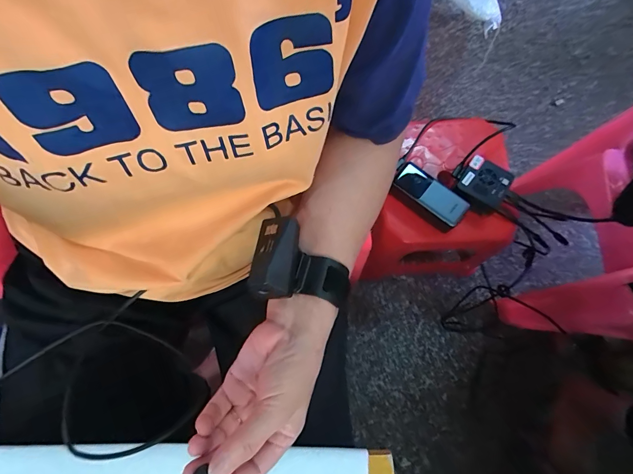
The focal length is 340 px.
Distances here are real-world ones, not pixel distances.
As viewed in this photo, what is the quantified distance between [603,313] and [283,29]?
799 millimetres

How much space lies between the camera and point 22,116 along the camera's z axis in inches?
7.43

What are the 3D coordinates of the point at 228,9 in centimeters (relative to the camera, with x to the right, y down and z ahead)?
(-4.5, -11.7, 17.4)

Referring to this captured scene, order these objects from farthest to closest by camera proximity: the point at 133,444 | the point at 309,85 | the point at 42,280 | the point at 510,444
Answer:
the point at 510,444
the point at 42,280
the point at 133,444
the point at 309,85

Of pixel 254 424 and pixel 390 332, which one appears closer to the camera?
pixel 254 424

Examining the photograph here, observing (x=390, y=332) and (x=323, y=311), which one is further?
(x=390, y=332)

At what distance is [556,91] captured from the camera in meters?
1.409

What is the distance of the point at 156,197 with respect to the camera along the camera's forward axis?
0.881 feet

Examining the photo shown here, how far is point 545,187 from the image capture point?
41.85 inches

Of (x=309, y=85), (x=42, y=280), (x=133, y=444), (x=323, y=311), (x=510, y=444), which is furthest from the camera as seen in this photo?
(x=510, y=444)

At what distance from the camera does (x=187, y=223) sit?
30.5 centimetres

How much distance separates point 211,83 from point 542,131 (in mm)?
1557

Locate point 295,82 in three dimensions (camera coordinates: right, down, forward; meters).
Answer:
(-0.014, -0.104, 0.227)

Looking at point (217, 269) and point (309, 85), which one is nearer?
point (309, 85)

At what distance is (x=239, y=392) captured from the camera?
29.6 centimetres

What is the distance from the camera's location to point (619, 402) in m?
0.736

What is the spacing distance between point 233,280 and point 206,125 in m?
0.227

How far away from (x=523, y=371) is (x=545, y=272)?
14.67 inches

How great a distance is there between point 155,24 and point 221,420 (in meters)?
0.287

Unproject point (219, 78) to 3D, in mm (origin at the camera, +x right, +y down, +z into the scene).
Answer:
(-58, -94, 201)

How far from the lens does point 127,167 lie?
0.236m

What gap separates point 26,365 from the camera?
0.379 meters

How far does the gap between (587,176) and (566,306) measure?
33.0 centimetres
